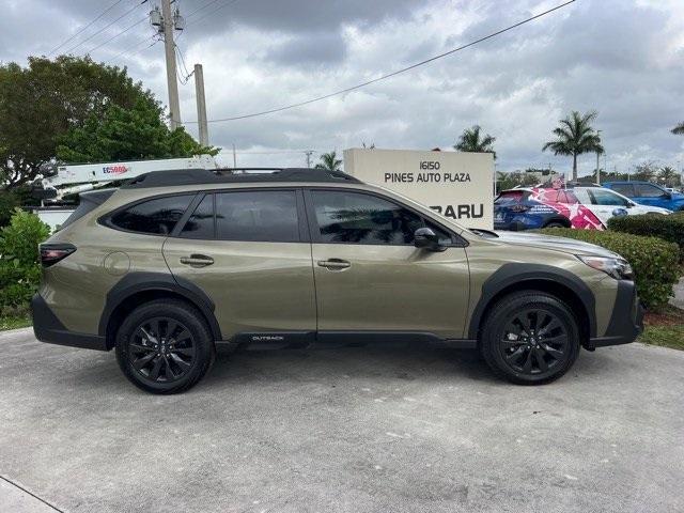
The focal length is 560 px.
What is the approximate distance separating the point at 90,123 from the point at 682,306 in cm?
2244

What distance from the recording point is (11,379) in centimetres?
482

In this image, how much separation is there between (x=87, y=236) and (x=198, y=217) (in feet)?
2.80

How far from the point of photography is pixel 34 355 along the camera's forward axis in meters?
5.54

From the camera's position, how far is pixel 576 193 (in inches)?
595

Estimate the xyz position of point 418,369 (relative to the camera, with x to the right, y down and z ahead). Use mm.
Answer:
(657, 969, 4781)

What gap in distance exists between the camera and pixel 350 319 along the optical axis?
422 cm

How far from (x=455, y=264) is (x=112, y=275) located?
2.57 m

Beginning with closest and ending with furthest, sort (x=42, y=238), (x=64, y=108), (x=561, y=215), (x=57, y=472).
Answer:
1. (x=57, y=472)
2. (x=42, y=238)
3. (x=561, y=215)
4. (x=64, y=108)

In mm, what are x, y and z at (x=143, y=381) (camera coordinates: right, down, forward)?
(-1509, 948, 4234)

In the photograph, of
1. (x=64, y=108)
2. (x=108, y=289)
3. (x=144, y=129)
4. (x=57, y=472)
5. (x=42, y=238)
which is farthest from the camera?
(x=64, y=108)

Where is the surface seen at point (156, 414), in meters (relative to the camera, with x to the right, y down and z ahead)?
(-1.32, 1.12, 3.97)

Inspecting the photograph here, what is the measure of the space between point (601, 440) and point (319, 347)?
2.25m

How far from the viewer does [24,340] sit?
6164 millimetres

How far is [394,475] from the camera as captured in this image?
309 centimetres

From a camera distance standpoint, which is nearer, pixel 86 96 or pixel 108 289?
pixel 108 289

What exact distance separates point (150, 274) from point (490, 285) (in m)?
2.54

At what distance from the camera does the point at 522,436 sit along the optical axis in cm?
353

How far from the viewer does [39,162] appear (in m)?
27.5

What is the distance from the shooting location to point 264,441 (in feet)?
11.5

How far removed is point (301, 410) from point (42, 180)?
13300 mm

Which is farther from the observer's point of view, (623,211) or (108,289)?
(623,211)

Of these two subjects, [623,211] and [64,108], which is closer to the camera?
[623,211]
